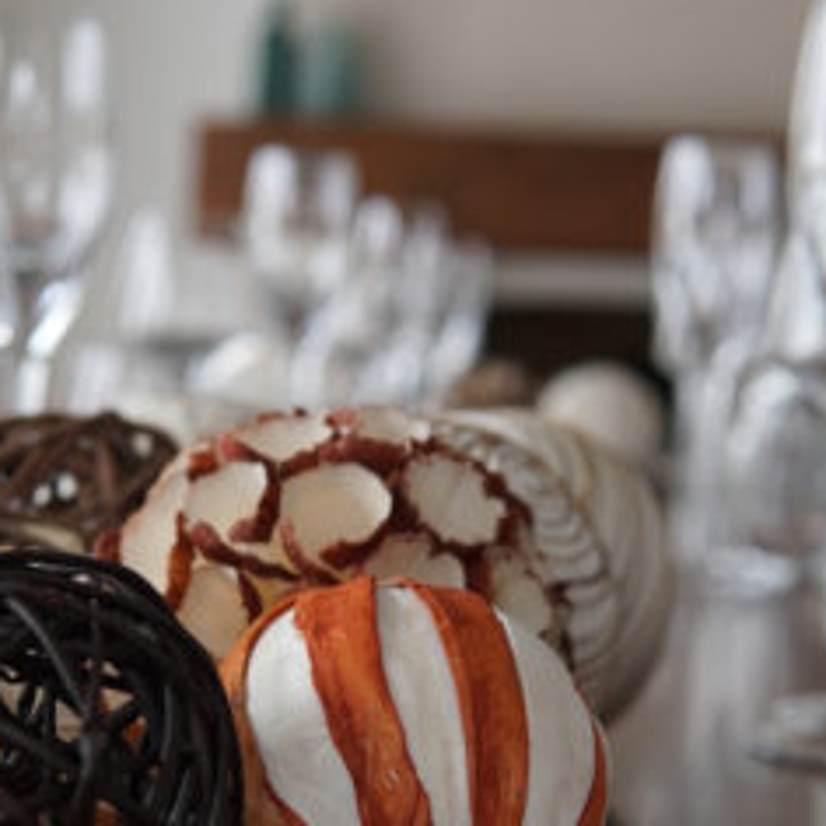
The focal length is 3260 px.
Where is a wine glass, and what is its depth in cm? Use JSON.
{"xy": [708, 292], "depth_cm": 170.0}
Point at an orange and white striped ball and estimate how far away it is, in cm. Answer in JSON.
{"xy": [407, 789], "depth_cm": 62.7}
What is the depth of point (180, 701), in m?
0.611
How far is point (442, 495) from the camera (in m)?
0.715
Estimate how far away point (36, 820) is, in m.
0.595
